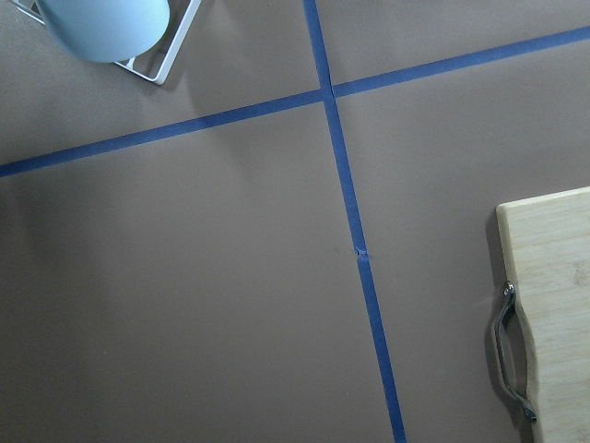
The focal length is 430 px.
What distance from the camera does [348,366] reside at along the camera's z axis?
1.169ft

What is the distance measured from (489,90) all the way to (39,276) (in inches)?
15.76

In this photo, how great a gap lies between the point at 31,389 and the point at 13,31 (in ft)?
1.002

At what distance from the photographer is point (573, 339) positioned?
326mm

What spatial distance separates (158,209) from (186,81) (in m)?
0.107

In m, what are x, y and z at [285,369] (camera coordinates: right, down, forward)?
(-0.008, 0.122, 0.360)

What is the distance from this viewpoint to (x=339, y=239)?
1.145 ft

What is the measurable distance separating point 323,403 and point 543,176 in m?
0.255

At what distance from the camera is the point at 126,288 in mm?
362

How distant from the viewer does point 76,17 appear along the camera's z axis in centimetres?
23.0

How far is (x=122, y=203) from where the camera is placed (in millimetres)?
357

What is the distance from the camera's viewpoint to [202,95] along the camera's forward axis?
34.7cm

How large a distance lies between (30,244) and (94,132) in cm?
11.1

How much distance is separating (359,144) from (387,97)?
0.042 metres

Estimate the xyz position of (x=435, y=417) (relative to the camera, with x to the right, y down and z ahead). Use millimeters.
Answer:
(116, 160, 355)

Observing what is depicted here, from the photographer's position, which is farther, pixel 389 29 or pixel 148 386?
pixel 148 386

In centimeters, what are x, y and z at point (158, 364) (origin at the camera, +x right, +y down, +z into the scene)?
(-11.7, 11.9, 36.6)

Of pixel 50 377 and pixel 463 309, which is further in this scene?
pixel 50 377

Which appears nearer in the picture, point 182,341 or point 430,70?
point 430,70

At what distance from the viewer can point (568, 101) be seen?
329 millimetres

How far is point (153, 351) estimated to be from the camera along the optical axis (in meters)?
0.365
